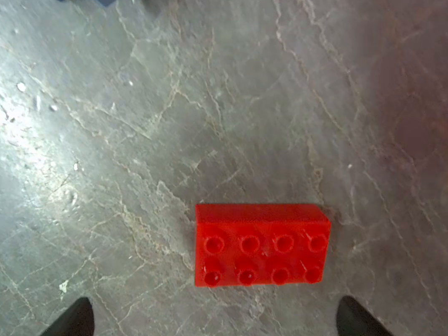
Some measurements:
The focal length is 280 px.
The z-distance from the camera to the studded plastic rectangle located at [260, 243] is 13cm.
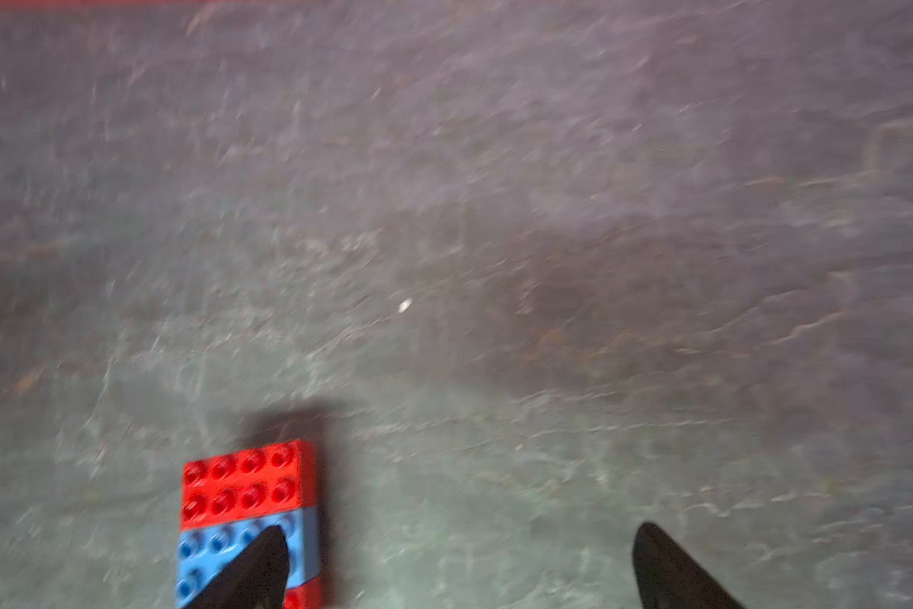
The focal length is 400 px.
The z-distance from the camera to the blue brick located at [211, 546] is 20cm.
